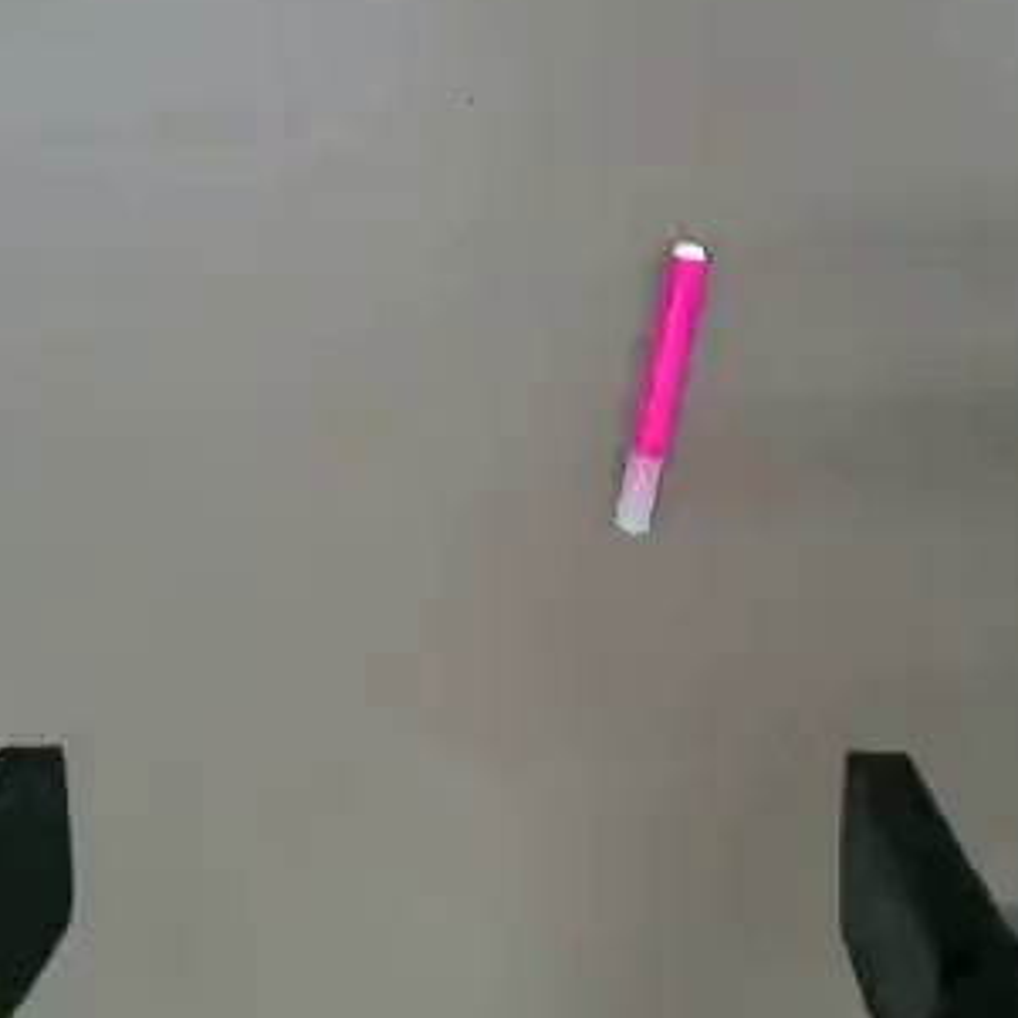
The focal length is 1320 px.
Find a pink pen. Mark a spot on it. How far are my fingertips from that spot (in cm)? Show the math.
Where the fingertips would meet: pixel (464, 772), depth: about 15.6 cm
Pink pen: pixel (688, 262), depth: about 57.4 cm
Forward = object depth - fingertip depth = 57.4 - 15.6 = 41.8 cm
Right of the fingertips: about 7.6 cm
Down from the fingertips: about -8.8 cm
Straight-line distance = sqrt(forward^2 + right^2 + down^2) = sqrt(41.8^2 + 7.6^2 + (-8.8)^2) = 43.4 cm
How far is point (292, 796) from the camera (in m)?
0.63
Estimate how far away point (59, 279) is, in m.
0.60
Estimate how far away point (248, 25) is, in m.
0.58
